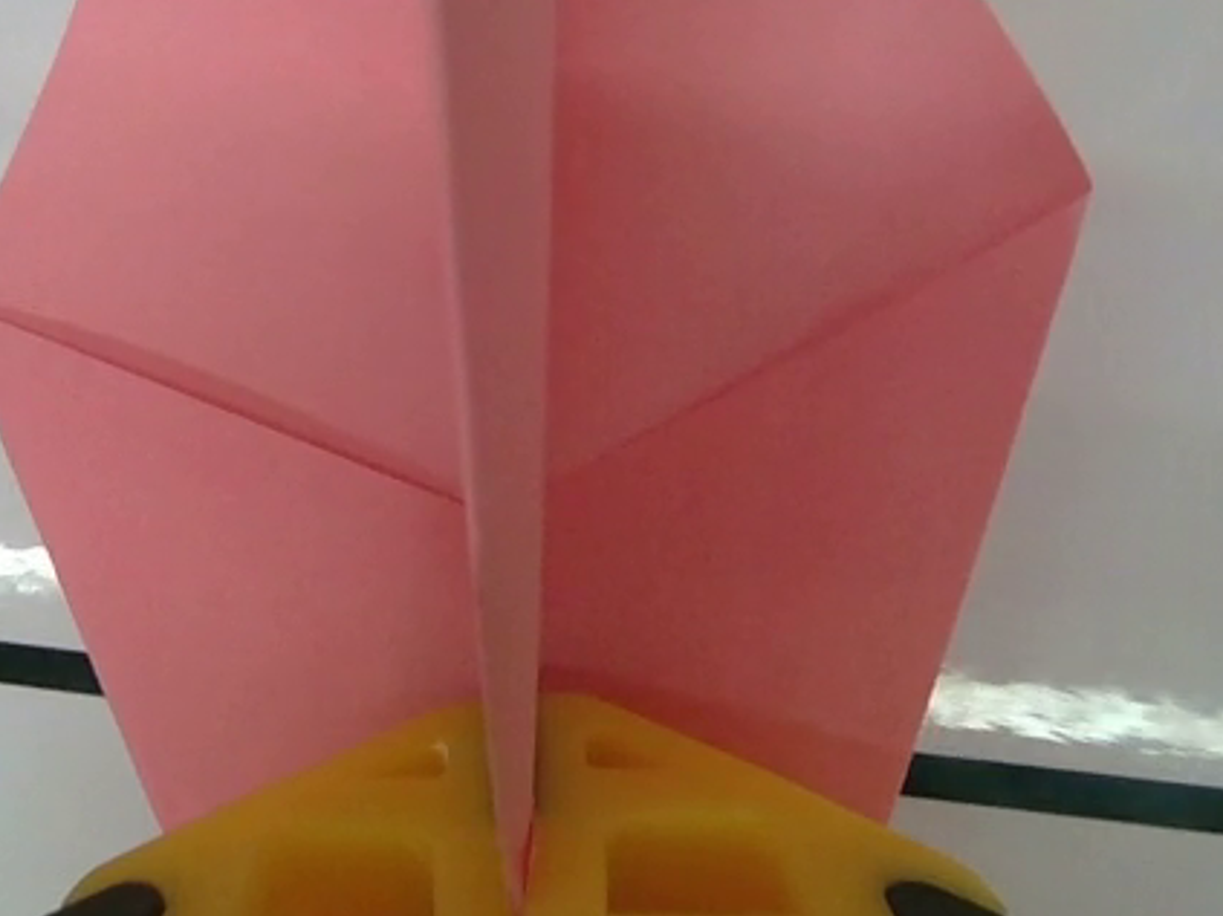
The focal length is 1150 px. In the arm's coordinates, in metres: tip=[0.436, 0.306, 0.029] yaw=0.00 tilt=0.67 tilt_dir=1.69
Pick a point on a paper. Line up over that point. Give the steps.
Paper: pixel (605, 353)
Spot straight below the gripper: (533, 742)
Error right in the picture ≈ 0.009 m
Error up in the picture ≈ 0.033 m
Picture right, in the arm's axes = (cos(yaw), sin(yaw)) = (cos(0.00), sin(0.00)) = (1.000, 0.000)
Picture up, in the arm's axes = (-sin(yaw), cos(yaw)) = (0.000, 1.000)
Move = error right × picture right + error up × picture up = 0.009 × (1.000, 0.000) + 0.033 × (0.000, 1.000) = (0.009, 0.033) m
New position = tip + move = (0.436, 0.306) + (0.009, 0.033) = (0.445, 0.339) m
Length of the move = √(0.009² + 0.033²) = 0.034 m
Lined up before the move (within 0.02 m)? 0.034 ≥ 0.02, so no
